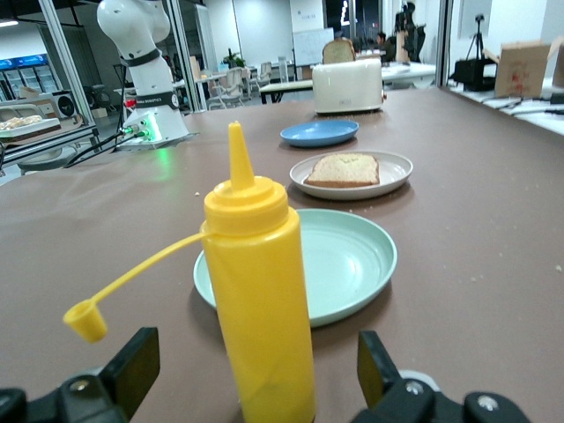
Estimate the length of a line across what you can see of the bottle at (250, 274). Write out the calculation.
Actual span ≈ 4.2 cm
Opposite edges: (211, 278), (303, 269)
Span in the image = √((303 − 211)² + (278 − 269)²) = 92 px
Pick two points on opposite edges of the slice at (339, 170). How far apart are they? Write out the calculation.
Actual span ≈ 10.7 cm
Opposite edges: (312, 170), (378, 170)
Span in the image = 378 − 312 = 66 px
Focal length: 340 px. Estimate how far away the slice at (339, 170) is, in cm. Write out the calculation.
Distance = focal length × actual span ÷ span in the image = 340 × 10.7 ÷ 66 = 55.1 cm
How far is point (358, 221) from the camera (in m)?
0.39
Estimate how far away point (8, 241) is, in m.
0.51
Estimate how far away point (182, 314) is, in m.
0.31
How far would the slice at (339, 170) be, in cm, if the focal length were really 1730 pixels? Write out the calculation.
Distance = focal length × actual span ÷ span in the image = 1730 × 10.7 ÷ 66 = 280.5 cm
